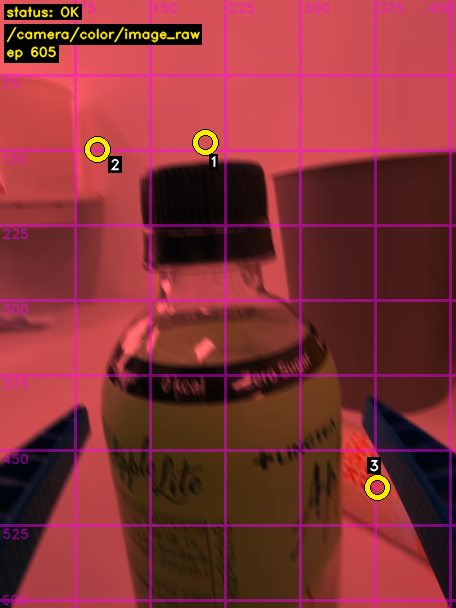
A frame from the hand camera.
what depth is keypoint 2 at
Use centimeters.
85.8

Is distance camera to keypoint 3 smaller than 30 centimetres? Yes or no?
Yes

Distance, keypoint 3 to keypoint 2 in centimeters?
88.6

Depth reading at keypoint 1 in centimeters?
63.4

